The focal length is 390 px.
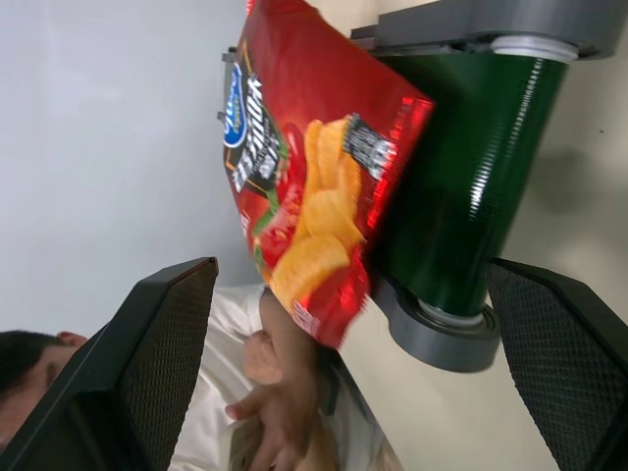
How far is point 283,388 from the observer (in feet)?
1.615

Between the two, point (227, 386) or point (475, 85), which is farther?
point (227, 386)

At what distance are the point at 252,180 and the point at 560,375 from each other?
183mm

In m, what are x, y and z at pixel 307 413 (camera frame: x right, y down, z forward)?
(-0.009, 0.216, 0.478)

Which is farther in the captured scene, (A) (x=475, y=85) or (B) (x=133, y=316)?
(A) (x=475, y=85)

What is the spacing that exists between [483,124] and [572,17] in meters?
0.029

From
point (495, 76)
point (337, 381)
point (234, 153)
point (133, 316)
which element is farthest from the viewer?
point (337, 381)

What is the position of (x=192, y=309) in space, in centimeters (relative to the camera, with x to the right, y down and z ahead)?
(-2.7, 1.6, 8.6)

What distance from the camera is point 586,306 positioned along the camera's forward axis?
0.070 metres

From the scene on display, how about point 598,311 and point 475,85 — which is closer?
point 598,311

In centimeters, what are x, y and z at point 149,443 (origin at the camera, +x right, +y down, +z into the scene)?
(-2.8, 3.5, 6.5)

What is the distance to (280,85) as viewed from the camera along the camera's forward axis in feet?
0.538

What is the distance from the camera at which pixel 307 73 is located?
0.140m

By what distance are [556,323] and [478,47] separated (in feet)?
0.244

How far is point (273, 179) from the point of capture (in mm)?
199

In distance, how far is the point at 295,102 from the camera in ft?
0.501

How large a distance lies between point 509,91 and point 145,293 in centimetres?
9.7

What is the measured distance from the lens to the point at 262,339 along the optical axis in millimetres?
706

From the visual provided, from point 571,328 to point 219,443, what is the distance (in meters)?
0.701

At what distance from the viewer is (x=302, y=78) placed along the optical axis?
144 mm

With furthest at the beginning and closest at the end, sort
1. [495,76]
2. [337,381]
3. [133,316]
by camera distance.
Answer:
[337,381], [495,76], [133,316]

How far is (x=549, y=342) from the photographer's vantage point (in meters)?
0.074
